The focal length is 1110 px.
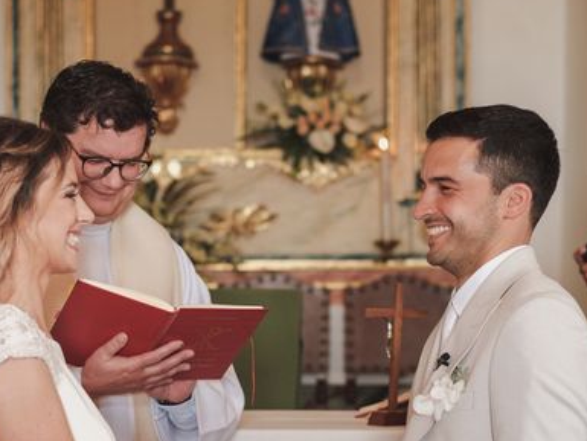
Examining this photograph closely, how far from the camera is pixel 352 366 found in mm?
7174

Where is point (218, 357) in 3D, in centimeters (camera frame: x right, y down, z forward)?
(-18, 33, 266)

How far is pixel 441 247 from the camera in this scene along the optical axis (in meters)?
2.21

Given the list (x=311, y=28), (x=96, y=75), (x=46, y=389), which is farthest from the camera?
(x=311, y=28)

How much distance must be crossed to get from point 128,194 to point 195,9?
520 centimetres

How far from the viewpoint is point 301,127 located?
292 inches

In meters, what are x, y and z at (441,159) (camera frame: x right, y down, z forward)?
(0.30, -0.12, 2.23)

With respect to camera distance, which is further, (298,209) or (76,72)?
(298,209)

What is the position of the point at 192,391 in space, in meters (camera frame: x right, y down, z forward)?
(-0.27, 0.45, 2.94)

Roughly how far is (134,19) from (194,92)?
67 cm

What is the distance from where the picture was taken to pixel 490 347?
201 centimetres

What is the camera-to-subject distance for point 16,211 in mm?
2050

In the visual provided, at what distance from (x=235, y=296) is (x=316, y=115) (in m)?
2.83

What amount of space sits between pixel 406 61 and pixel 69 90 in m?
5.29

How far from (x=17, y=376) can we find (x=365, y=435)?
5.17ft

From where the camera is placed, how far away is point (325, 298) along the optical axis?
7388 mm

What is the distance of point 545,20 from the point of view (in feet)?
26.1

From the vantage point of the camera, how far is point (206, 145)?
7913 mm

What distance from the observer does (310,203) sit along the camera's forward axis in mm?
7850

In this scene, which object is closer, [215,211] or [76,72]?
[76,72]

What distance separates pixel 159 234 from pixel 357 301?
164 inches

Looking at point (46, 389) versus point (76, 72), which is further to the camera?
point (76, 72)

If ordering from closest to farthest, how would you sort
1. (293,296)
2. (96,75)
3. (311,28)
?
(96,75) < (293,296) < (311,28)
